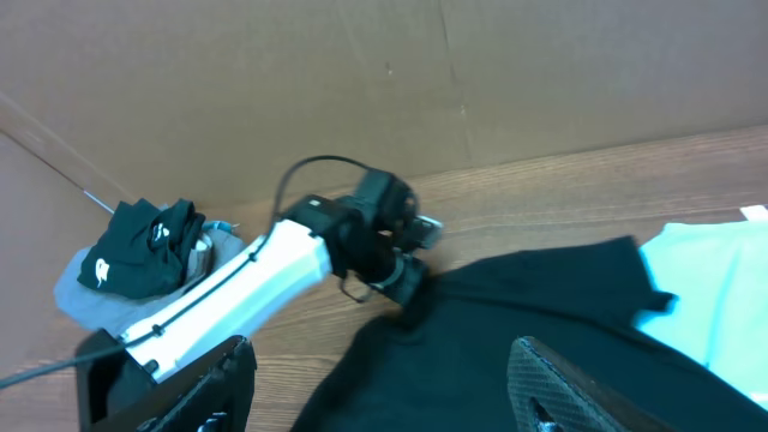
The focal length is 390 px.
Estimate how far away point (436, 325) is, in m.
0.577
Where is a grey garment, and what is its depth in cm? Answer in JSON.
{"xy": [105, 311], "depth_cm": 66.5}
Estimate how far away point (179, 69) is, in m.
0.656
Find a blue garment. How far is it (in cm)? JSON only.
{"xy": [705, 258], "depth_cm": 52.0}
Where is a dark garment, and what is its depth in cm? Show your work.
Pixel: (135, 263)
Opposite edges: (124, 295), (155, 208)
Span in the image = √((155 − 124)² + (295 − 208)²) = 92 px
True span ≈ 16.3 cm
Distance from the camera = focal length × true span / span in the image = 390 × 16.3 / 92 = 69.1 cm
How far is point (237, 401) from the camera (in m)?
0.085
